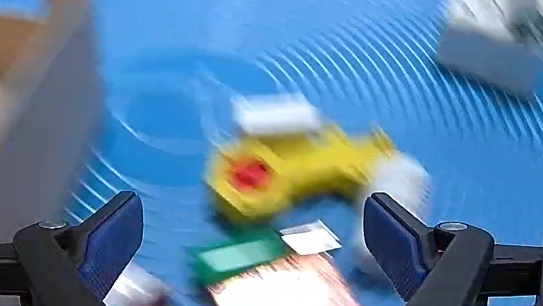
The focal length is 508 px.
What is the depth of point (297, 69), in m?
0.381
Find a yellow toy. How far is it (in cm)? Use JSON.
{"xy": [291, 169], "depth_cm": 28.7}
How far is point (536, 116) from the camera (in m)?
0.356
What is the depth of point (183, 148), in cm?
32.3
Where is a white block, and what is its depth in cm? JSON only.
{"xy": [274, 116], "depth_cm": 30.1}
